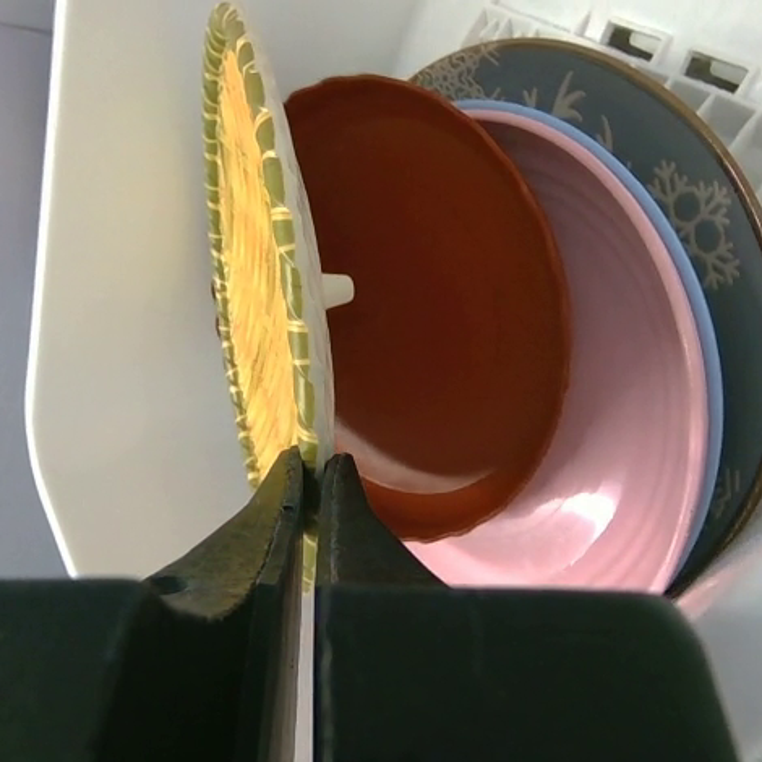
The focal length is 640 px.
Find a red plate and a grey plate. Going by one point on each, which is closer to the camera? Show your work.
Red plate: at (449, 349), depth: about 23.2 cm
Grey plate: at (715, 211), depth: about 16.8 cm
Comparison: 16.8 < 23.2
Answer: grey plate
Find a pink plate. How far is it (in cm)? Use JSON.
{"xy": [636, 454], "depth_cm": 18.0}
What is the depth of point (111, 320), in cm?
30.6
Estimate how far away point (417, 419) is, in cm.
25.1
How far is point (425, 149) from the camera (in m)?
0.212
